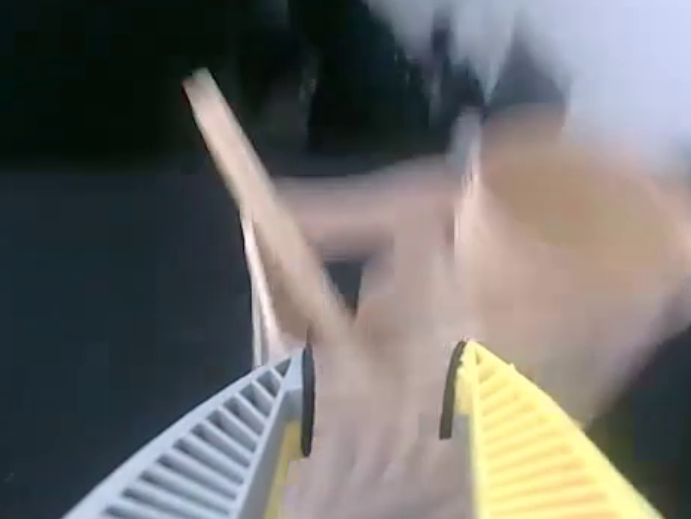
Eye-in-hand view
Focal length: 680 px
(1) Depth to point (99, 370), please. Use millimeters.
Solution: approximately 349 mm
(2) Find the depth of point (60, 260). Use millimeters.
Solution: approximately 390 mm
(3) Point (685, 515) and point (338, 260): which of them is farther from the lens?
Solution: point (338, 260)
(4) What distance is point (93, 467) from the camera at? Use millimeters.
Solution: approximately 320 mm
